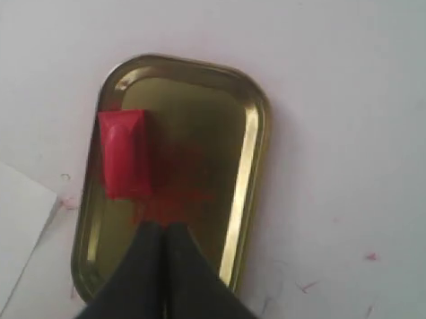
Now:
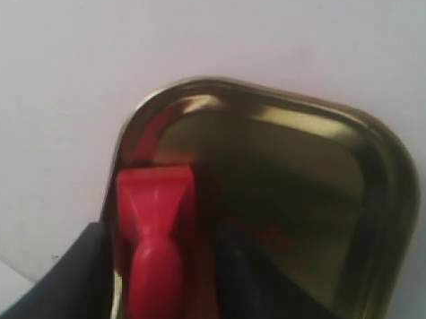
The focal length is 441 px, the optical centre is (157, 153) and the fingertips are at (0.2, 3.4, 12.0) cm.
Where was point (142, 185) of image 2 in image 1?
[112, 115]
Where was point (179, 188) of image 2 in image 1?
[134, 116]
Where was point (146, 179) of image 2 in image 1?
[113, 110]
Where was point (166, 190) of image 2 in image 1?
[126, 116]
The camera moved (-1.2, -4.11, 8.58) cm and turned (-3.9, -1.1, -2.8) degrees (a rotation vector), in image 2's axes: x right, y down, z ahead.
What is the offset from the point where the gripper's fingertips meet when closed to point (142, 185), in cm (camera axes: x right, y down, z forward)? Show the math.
Same point in image 1: (112, 115)
Lens distortion: small
Corrected for the turn = (112, 115) rotated by (3.9, 1.1, 2.8) degrees = (123, 83)
Disparity in y = 83 - 185 = -102 px
Pixels from centre = 83 - 153 = -70 px
Depth = (focal length * move down - pixels from centre * move ahead) / disparity = (441 * (-4.11) - (-70) * 8.58) / (-102) = (-1812.51 - (-600.6)) / (-102) = -1211.91 / (-102) = 11.9 cm
Right of the camera = (x - centre x) * depth / focal length = (142 - 157) * 11.9 / 441 = -0.4 cm
Down from the camera = (y - centre y) * depth / focal length = (185 - 153) * 11.9 / 441 = 0.9 cm
From the fingertips = (right, down, depth) - fingertips = (-0.4, 0.9, 11.9) - (0.2, 3.4, 12.0) = (-0.6, -2.5, -0.1) cm
Between the fingers? no
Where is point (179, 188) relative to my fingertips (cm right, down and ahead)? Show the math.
Same point in image 1: (134, 116)
Lens distortion: small
Corrected for the turn = (134, 116) rotated by (3.9, 1.1, 2.8) degrees = (145, 85)
Disparity in y = 85 - 188 = -103 px
Pixels from centre = 85 - 153 = -68 px
Depth = (focal length * move down - pixels from centre * move ahead) / disparity = (441 * (-4.11) - (-68) * 8.58) / (-103) = (-1812.51 - (-583.44)) / (-103) = -1229.07 / (-103) = 11.9 cm
Right of the camera = (x - centre x) * depth / focal length = (179 - 157) * 11.9 / 441 = 0.6 cm
Down from the camera = (y - centre y) * depth / focal length = (188 - 153) * 11.9 / 441 = 0.9 cm
From the fingertips = (right, down, depth) - fingertips = (0.6, 0.9, 11.9) - (0.2, 3.4, 12.0) = (0.4, -2.5, -0.1) cm
Between the fingers? no
